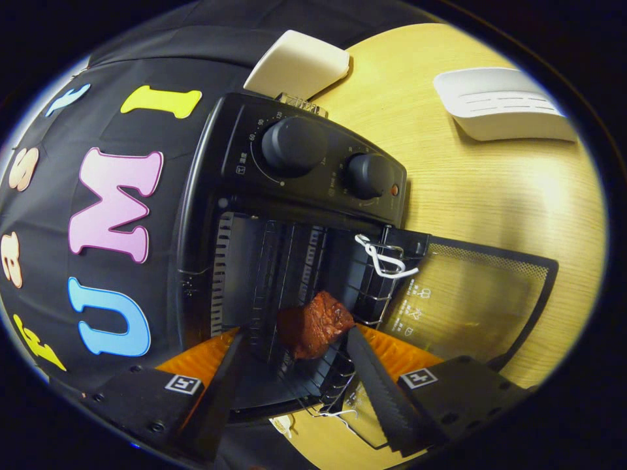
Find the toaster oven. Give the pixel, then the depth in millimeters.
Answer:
(287, 215), 115 millimeters

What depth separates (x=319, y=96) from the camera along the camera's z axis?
38.0 cm

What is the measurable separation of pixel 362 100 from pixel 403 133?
0.405 ft

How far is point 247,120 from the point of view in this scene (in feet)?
0.301

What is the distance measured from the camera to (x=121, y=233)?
0.428 metres

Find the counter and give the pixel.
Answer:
(496, 190)

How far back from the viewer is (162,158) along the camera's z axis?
1.579 ft

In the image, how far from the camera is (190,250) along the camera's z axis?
9.0 cm

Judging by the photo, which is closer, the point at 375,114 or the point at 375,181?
the point at 375,181

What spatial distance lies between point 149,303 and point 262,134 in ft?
2.178

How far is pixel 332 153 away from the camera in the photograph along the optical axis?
123 mm

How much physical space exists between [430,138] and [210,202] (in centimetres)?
22.3

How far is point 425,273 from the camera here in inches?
7.21

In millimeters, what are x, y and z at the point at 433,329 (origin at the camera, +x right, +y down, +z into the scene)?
(117, 101, 161)

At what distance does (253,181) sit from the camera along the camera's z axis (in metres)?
0.098

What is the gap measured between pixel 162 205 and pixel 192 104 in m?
0.425

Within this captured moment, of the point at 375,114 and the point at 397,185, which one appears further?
the point at 375,114

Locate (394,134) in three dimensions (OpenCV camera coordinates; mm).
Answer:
(103, -144, 226)

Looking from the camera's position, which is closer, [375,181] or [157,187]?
[375,181]
